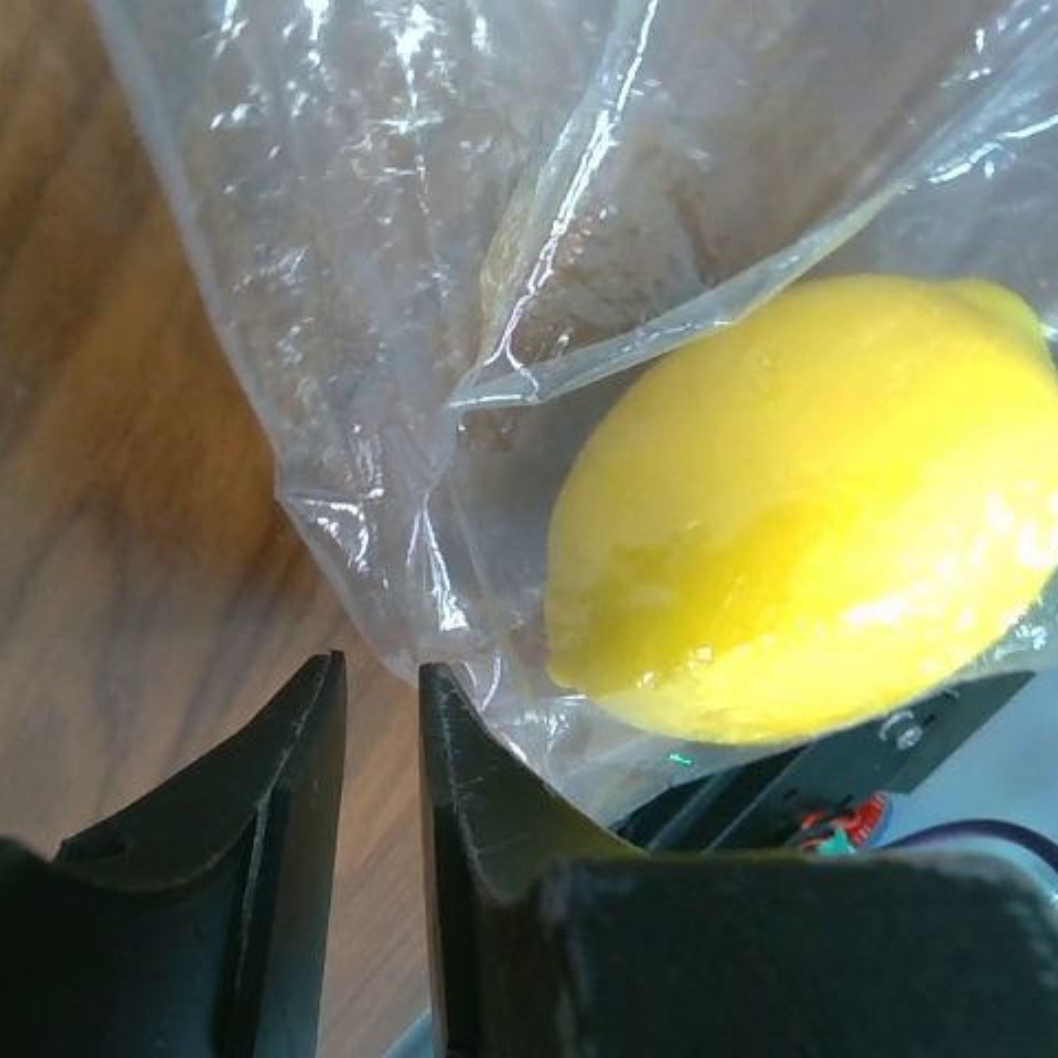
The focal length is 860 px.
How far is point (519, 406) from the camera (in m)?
0.14
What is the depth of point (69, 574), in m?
0.13
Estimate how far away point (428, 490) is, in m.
0.15
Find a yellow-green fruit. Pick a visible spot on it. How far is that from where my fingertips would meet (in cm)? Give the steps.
Where the fingertips would meet: at (381, 678), depth ≈ 14.8 cm
Yellow-green fruit: at (834, 494), depth ≈ 11.6 cm
Ahead = object depth − fingertip depth = 11.6 − 14.8 = -3.2 cm
Right of the fingertips ≈ 6.3 cm
Down from the fingertips ≈ -3.0 cm
Straight-line distance = √(ahead² + right² + down²) = √((-3.2)² + 6.3² + (-3.0)²) = 7.7 cm
